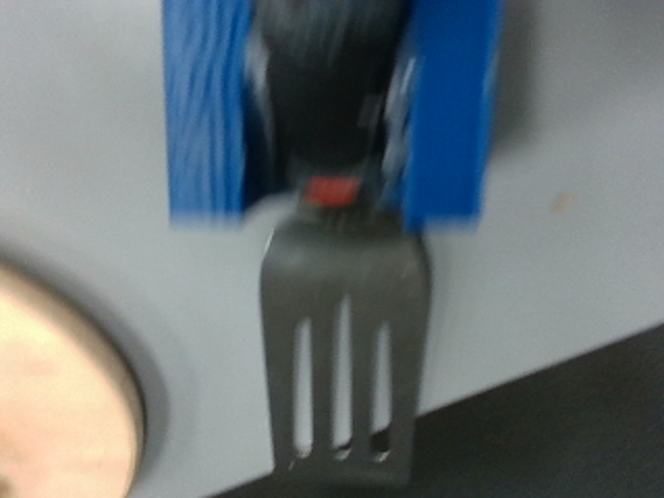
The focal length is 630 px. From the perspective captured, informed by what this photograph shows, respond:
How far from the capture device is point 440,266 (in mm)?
161

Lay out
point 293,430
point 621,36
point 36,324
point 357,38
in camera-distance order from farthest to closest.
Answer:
point 293,430, point 36,324, point 621,36, point 357,38

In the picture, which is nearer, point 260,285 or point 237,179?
point 237,179

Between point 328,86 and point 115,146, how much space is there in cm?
7.5

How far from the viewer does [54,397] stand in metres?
0.16

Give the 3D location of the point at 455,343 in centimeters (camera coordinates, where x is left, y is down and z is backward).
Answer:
(-3.1, 2.7, -17.3)

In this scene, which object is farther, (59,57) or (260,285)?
(260,285)

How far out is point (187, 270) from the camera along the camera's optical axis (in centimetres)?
16.2

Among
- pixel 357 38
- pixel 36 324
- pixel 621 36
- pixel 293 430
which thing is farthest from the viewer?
pixel 293 430

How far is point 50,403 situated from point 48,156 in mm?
64

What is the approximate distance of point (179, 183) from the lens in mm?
98

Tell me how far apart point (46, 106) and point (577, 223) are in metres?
0.13

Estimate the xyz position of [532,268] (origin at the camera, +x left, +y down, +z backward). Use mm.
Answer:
(-48, 6, -161)

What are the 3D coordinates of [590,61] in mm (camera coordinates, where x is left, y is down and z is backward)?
(-52, -39, -134)

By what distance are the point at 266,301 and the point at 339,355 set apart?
27 millimetres

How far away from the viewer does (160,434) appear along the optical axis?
0.19 meters

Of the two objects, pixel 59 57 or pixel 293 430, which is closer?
pixel 59 57

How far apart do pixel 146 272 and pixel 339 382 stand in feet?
0.20

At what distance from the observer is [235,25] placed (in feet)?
0.30

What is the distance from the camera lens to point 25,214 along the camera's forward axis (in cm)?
15.6

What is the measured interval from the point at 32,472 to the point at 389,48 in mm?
157

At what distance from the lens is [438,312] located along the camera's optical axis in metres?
0.17

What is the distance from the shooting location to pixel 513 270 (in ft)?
0.53
